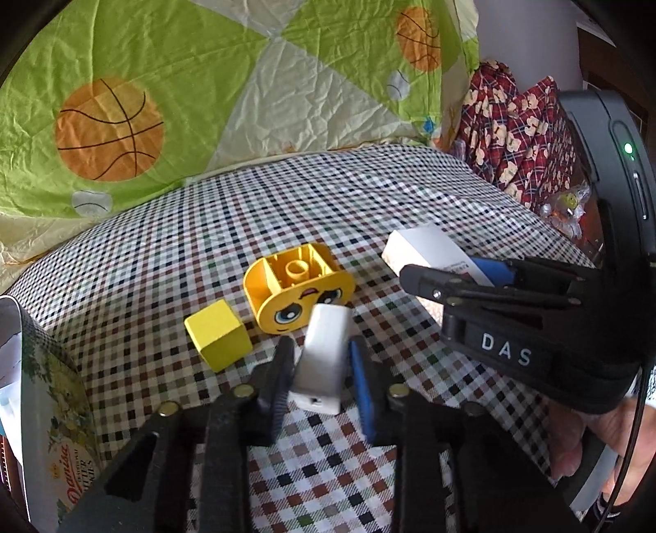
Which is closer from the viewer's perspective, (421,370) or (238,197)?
(421,370)

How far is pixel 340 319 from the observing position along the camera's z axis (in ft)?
0.404

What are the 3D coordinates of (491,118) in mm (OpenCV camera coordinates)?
(461, -436, 450)

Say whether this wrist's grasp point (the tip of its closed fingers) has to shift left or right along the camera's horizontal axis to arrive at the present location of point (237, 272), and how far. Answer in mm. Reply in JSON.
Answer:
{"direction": "left", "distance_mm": 67}

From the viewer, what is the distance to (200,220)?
9.92 inches

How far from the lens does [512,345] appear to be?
0.060 m

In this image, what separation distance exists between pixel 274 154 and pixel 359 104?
17.5cm

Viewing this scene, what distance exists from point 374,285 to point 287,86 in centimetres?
31.2

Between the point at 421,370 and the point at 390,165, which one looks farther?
the point at 390,165

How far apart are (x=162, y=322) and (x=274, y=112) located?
31.6cm

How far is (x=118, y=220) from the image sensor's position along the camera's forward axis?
0.872ft

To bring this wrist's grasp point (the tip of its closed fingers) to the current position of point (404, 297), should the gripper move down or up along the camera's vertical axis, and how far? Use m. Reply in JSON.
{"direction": "up", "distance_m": 0.022}

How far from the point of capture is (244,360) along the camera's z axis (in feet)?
0.466

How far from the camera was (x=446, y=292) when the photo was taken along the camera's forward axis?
11.0 centimetres

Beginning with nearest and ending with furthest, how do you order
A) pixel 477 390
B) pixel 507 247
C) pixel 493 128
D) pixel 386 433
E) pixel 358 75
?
1. pixel 386 433
2. pixel 477 390
3. pixel 507 247
4. pixel 358 75
5. pixel 493 128

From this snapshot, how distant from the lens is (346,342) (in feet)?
0.380

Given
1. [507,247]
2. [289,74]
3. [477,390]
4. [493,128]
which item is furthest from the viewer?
[493,128]

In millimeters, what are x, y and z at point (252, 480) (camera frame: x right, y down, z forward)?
(-34, 100, 92)

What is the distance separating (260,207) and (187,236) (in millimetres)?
88

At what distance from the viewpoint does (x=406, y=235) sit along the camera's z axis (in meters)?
0.156

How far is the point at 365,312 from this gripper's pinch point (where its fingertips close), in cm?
5.2

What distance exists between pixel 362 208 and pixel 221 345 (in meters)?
0.209

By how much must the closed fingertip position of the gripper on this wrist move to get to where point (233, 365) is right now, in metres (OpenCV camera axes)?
(-0.053, 0.016, 0.009)

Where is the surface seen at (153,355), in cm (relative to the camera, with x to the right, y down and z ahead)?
(-11.4, 5.1, 13.8)

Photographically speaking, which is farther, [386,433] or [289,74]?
[289,74]

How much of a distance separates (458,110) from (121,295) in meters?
0.794

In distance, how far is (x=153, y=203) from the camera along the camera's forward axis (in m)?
0.294
